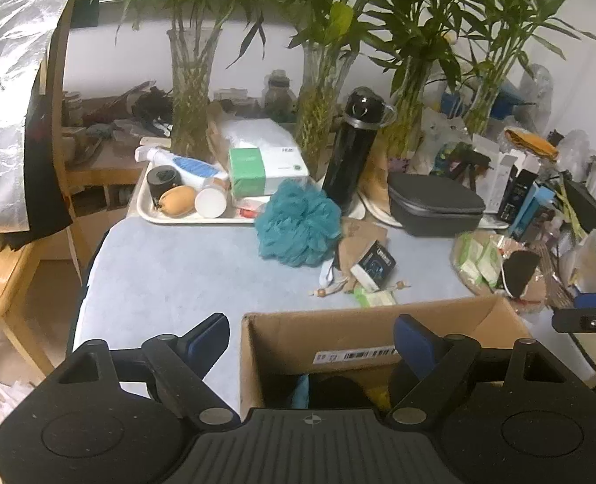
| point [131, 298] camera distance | 40cm. |
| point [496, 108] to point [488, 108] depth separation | 32cm. |
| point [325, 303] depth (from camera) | 45cm. |
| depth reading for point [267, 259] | 50cm. |
